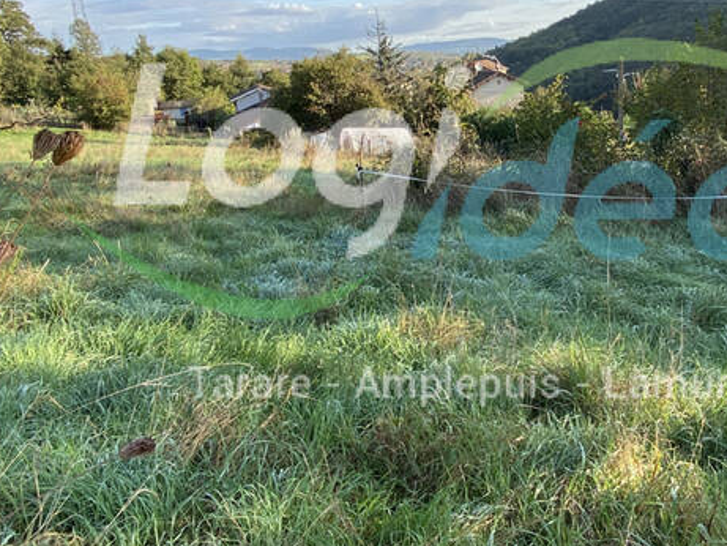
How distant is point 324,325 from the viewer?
3.81 meters

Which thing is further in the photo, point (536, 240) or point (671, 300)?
point (536, 240)

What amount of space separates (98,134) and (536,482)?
25.6 m

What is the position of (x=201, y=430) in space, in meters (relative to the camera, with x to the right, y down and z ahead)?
(-0.54, 0.54, 2.41)

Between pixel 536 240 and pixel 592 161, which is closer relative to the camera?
pixel 536 240

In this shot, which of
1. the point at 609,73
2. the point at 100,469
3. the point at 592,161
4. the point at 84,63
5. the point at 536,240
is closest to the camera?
the point at 100,469

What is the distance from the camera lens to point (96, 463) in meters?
2.26

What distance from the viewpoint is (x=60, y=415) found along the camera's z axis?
271 cm

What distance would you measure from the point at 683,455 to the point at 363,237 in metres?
4.34

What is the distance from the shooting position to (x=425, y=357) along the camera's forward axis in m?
3.13

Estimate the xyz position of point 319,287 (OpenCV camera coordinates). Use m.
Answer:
(-0.26, 0.08, 4.60)

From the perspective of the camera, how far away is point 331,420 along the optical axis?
255cm

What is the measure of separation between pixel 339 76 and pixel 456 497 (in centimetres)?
2427

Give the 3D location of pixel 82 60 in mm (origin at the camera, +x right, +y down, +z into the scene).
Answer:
(-15100, -12043, 37331)

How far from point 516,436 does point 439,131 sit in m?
6.65

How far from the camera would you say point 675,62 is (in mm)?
9650

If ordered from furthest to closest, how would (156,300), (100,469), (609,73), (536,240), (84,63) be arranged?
(84,63), (609,73), (536,240), (156,300), (100,469)

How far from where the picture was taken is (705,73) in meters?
9.20

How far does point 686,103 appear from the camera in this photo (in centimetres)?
931

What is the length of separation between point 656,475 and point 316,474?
1094 millimetres

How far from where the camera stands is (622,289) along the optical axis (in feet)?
15.2

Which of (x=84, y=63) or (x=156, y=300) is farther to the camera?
(x=84, y=63)

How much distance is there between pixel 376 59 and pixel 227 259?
27.6ft
